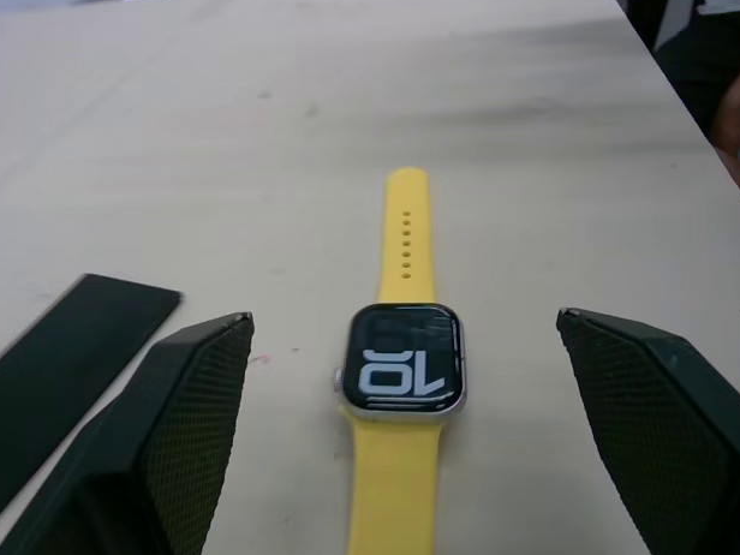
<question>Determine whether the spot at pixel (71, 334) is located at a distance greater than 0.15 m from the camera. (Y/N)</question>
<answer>Y</answer>
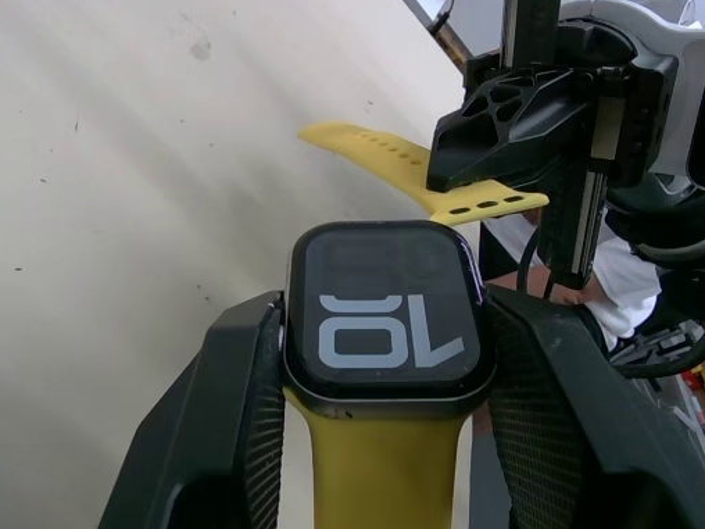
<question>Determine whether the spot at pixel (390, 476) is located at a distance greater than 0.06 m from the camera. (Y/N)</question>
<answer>Y</answer>
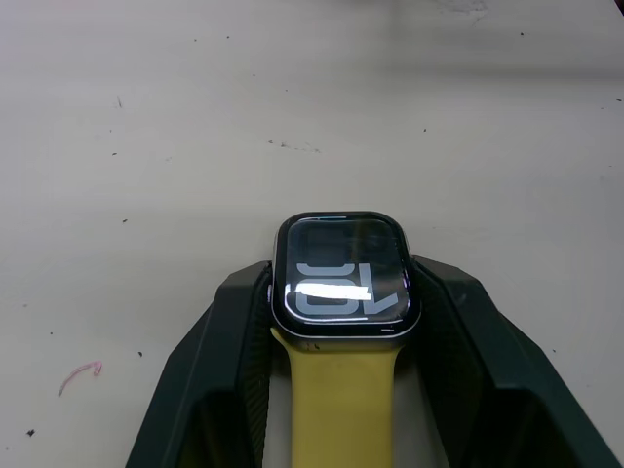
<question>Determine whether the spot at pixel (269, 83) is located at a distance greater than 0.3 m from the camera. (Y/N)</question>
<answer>N</answer>
